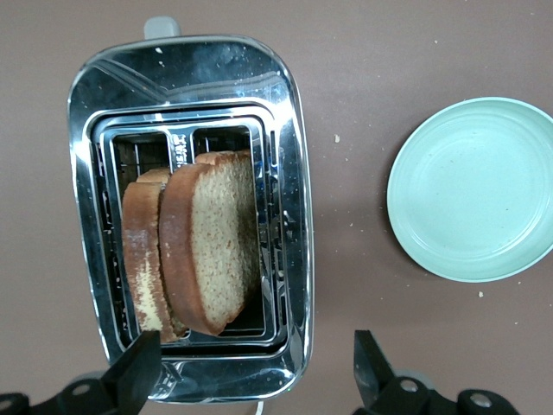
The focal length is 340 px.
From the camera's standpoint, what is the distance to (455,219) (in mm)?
379

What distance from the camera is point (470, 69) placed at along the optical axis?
0.355 metres

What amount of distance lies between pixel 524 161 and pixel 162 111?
1.222ft

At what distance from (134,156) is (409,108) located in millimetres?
289

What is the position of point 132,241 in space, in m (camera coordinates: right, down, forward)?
(-0.078, 0.016, 0.177)

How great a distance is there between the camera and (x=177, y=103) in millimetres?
201

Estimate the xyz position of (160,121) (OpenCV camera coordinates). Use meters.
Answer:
(-0.073, -0.055, 0.205)

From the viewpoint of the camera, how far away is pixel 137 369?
0.413 feet

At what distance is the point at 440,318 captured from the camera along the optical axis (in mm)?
406

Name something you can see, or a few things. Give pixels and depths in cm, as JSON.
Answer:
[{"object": "silver toaster", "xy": [289, 174], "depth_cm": 20.6}]

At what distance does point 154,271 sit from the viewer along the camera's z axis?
17.7cm

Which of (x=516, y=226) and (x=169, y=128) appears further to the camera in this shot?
(x=516, y=226)

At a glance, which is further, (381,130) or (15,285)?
(15,285)

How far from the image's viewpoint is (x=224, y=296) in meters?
0.202

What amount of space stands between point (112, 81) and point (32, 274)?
0.351 m

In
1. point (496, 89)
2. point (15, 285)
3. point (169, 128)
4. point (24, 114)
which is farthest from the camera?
point (15, 285)

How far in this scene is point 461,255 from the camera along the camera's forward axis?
0.383 m

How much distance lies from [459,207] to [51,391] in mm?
579
